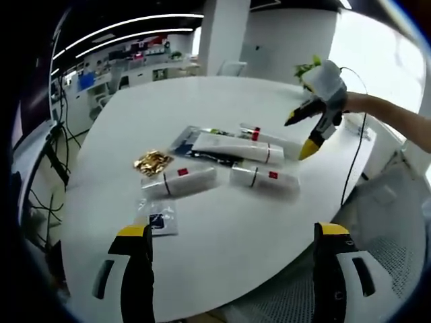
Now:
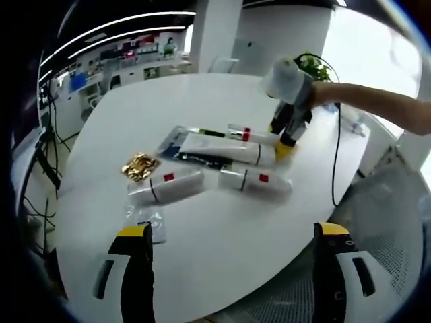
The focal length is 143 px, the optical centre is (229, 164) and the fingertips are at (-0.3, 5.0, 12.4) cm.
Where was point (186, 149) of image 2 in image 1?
[198, 147]
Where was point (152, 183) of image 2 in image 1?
[166, 177]
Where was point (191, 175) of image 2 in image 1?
[204, 171]
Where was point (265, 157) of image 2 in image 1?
[275, 156]
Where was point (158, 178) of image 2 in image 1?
[172, 173]
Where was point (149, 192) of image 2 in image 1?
[163, 186]
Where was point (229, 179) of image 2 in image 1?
[241, 175]
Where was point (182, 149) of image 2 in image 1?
[194, 146]
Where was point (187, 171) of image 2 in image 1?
[200, 168]
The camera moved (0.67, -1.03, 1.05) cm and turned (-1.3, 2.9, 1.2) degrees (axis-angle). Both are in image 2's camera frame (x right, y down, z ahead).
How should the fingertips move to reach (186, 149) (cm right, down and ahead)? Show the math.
Match in image 1: (198, 147)
Lens distortion: small
Corrected for the turn = (198, 147) rotated by (1.3, -2.9, -1.2) degrees = (190, 144)
Disparity in y = 144 - 149 = -5 px, too small to triangulate
Estimated depth ~ 26.8 cm
Right of the camera ~ -8.4 cm
Down from the camera ~ -3.1 cm
Offset = (right, down, depth) - fingertips = (-8.4, -3.1, 26.8) - (-0.3, 5.0, 12.4) = (-8.1, -8.1, 14.4) cm
If I closed now, would that point be between the fingertips? no
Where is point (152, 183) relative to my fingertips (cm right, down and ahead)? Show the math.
Match in image 1: (166, 177)
Lens distortion: too large to triangulate
Estimated depth ~ 18.4 cm
Right of the camera ~ -11.1 cm
Down from the camera ~ 2.7 cm
Offset = (right, down, depth) - fingertips = (-11.1, 2.7, 18.4) - (-0.3, 5.0, 12.4) = (-10.8, -2.3, 6.0) cm
If I closed now, would that point be between the fingertips? no
